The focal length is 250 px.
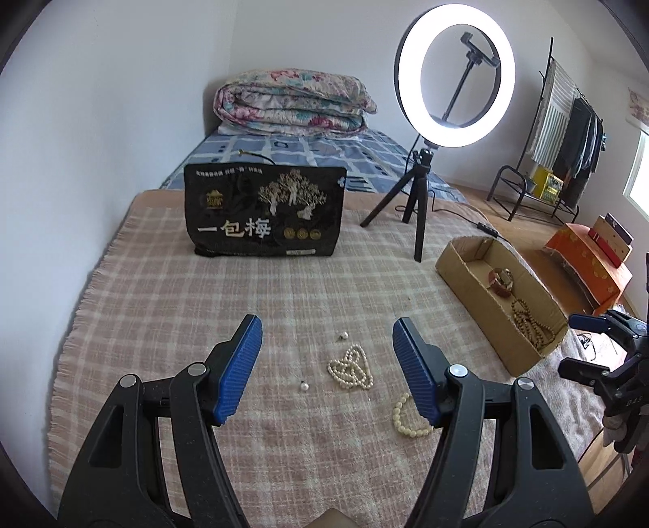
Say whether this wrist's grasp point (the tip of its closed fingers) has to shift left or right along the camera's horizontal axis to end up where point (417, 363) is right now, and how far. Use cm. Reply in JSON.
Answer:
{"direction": "right", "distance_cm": 3.4}

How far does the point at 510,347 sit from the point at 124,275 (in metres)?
0.592

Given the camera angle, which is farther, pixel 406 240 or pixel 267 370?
pixel 406 240

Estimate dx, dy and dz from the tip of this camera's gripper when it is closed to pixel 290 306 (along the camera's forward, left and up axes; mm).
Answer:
(194, 45, -33)

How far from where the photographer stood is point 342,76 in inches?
36.78

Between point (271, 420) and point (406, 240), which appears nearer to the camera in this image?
point (271, 420)

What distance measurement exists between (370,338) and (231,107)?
1.043 metres

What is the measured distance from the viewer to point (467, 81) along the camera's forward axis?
1315mm

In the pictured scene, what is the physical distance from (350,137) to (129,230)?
1.057m

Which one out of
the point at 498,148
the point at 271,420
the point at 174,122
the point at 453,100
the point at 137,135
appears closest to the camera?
the point at 271,420

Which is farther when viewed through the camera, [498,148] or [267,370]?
[498,148]

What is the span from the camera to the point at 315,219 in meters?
0.372

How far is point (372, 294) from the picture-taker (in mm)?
364

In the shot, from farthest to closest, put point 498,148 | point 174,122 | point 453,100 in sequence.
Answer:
point 498,148 > point 174,122 > point 453,100

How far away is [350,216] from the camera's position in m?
0.528

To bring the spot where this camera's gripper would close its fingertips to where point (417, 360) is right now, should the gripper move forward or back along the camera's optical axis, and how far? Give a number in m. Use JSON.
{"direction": "back", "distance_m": 0.048}

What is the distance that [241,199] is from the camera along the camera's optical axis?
1.104 ft

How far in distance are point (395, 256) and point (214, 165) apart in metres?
0.339

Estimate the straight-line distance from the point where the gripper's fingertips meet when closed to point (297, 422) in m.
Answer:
0.158

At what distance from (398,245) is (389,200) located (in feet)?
0.298

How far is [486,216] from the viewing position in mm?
1551

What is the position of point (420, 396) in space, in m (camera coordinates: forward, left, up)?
(0.074, -0.034, -0.050)

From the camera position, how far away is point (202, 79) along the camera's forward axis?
73.5cm

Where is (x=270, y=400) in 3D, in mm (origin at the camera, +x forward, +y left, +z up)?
(225, 56, -150)

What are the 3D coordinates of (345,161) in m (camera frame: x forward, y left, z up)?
(0.867, -0.076, 0.343)

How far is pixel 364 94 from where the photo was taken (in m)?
0.951

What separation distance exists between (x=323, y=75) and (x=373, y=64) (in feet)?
2.053
